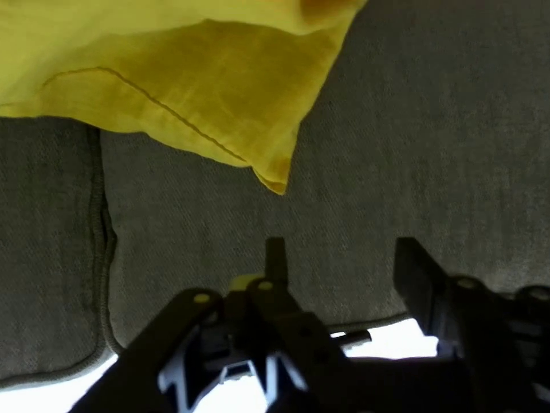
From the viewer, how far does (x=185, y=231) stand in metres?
0.368

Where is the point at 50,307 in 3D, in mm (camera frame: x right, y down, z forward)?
(-193, 86, 357)

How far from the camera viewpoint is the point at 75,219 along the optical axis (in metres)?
0.374

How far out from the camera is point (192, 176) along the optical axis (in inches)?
14.54

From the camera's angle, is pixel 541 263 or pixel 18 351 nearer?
pixel 18 351

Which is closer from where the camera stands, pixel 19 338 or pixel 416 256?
pixel 416 256

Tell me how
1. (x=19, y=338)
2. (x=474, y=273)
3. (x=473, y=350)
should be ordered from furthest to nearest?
1. (x=474, y=273)
2. (x=19, y=338)
3. (x=473, y=350)

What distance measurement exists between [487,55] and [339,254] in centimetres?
23.3

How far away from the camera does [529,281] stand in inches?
16.58

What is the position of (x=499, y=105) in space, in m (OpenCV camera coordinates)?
(0.209, -0.094, 0.395)

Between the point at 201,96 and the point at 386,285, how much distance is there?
237 mm

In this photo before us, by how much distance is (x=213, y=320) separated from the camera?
11.1cm

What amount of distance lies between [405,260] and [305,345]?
8.1cm

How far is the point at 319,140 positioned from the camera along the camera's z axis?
0.374m

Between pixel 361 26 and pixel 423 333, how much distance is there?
319 mm

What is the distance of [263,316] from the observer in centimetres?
10.8

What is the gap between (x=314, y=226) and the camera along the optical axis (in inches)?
14.83

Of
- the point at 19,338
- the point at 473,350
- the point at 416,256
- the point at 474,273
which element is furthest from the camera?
the point at 474,273

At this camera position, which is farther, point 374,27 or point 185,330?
point 374,27

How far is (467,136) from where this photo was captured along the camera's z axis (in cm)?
39.0

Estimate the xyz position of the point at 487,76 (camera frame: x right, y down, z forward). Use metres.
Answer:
(0.198, -0.121, 0.396)

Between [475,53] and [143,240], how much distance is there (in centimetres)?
35.0

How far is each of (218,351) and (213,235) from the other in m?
0.256
